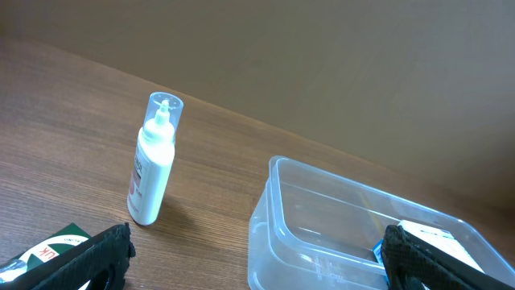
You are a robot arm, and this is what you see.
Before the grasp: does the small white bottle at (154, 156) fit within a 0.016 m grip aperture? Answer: No
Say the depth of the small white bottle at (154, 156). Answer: 23.5 cm
